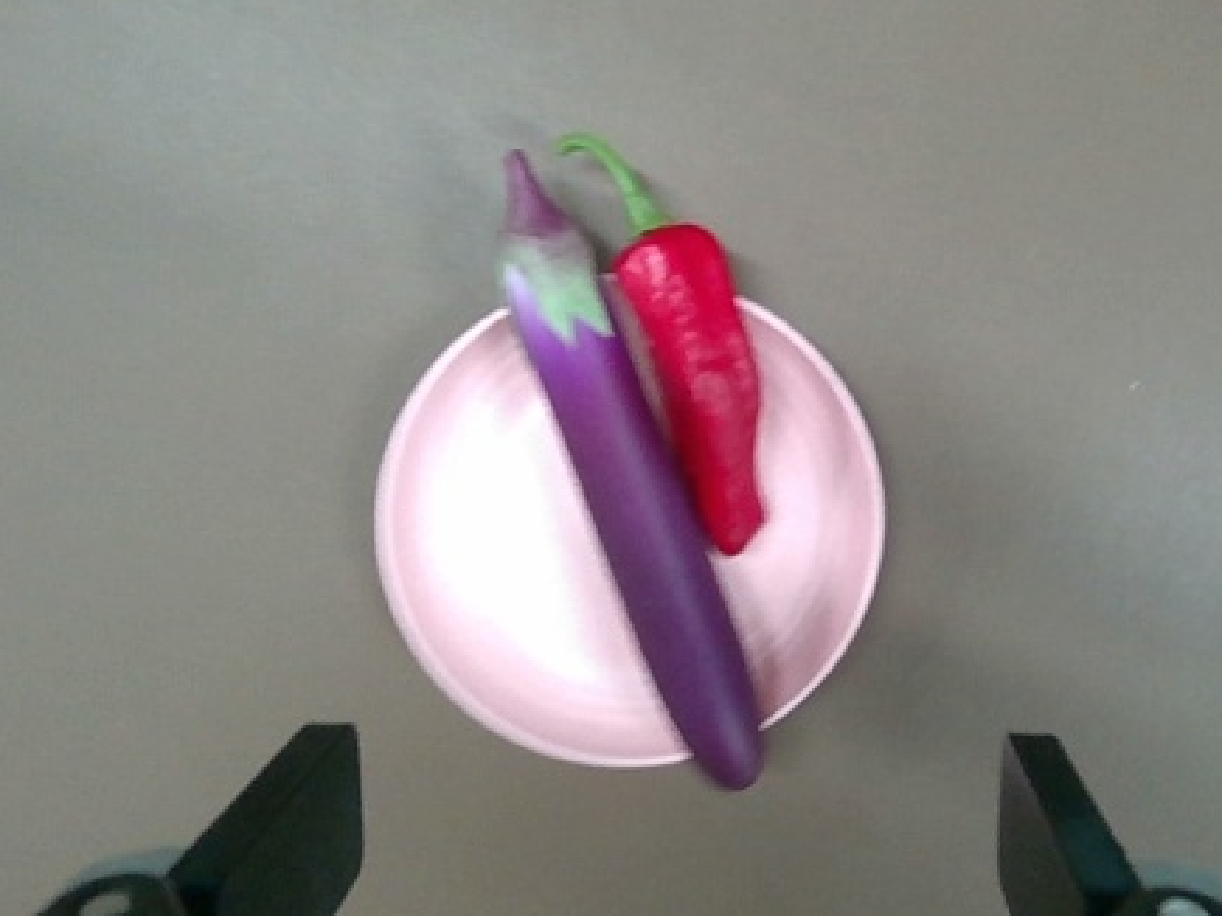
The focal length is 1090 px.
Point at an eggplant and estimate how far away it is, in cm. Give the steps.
Pixel: (633, 484)
Edges: (505, 157), (746, 781)
Size in pixels = √((746 − 505)² + (781 − 157)²) = 669 px
Real size ≈ 25.3 cm
Depth = focal length × real size / size in pixels = 1090 × 25.3 / 669 = 41.2 cm
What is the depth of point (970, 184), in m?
0.457
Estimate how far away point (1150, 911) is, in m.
0.106
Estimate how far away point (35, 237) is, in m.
0.431
